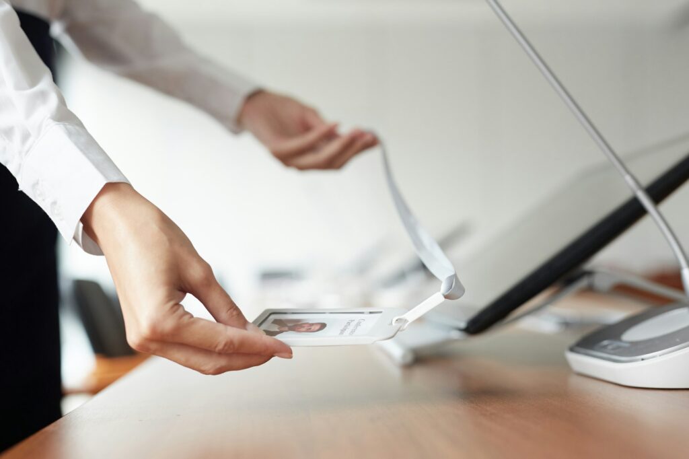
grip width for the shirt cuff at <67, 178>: 62mm
